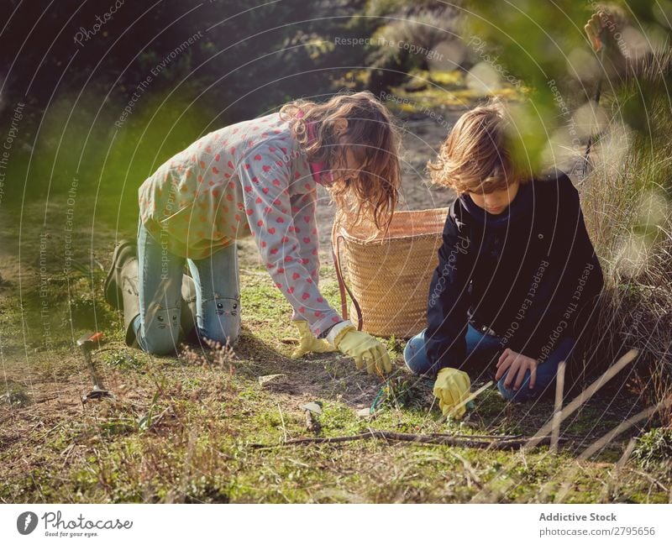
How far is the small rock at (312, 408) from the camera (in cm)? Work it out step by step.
Endpoints: (300, 405), (322, 411)
Actual span: about 8.0 cm
Span in the image = sqrt((322 - 300)^2 + (411 - 405)^2) = 23 px
Focal length: about 700 px
Depth = focal length * actual span / span in the image = 700 * 8.0 / 23 = 243.5 cm
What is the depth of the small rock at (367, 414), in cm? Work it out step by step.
Endpoints: (355, 413), (377, 414)
Actual span: about 7.5 cm
Span in the image = sqrt((377 - 355)^2 + (414 - 413)^2) = 22 px
Depth = focal length * actual span / span in the image = 700 * 7.5 / 22 = 238.6 cm
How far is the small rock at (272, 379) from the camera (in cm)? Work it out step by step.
Endpoints: (258, 382), (287, 377)
Actual span: about 11.9 cm
Span in the image = sqrt((287 - 258)^2 + (382 - 377)^2) = 29 px
Depth = focal length * actual span / span in the image = 700 * 11.9 / 29 = 287.2 cm
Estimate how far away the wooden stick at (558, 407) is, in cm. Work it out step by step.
Endpoints: (561, 361), (553, 452)
Actual span: about 28.5 cm
Span in the image = sqrt((561 - 553)^2 + (452 - 361)^2) = 91 px
Depth = focal length * actual span / span in the image = 700 * 28.5 / 91 = 219.2 cm
